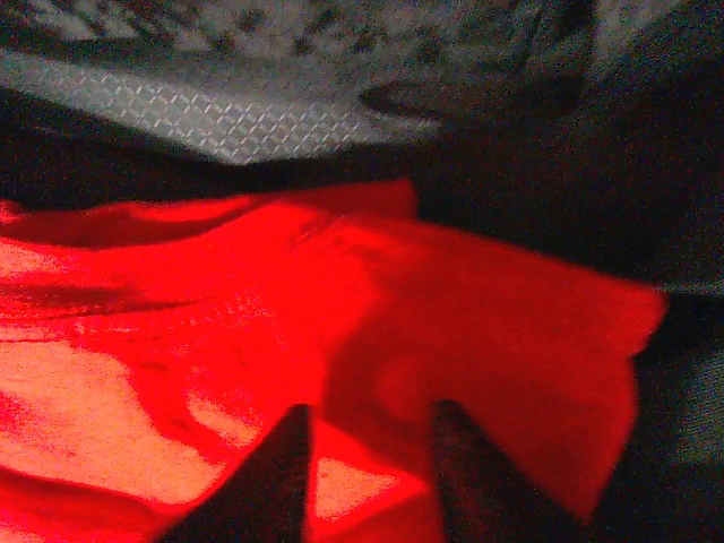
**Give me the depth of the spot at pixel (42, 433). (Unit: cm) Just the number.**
11.3

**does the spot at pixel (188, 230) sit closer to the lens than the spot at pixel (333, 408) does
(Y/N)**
N

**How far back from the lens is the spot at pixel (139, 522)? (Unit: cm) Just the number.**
11.7

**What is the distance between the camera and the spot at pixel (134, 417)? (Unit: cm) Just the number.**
10.8

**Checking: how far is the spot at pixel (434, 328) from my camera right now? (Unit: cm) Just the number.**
9.2

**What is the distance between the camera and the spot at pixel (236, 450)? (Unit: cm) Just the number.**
10.7

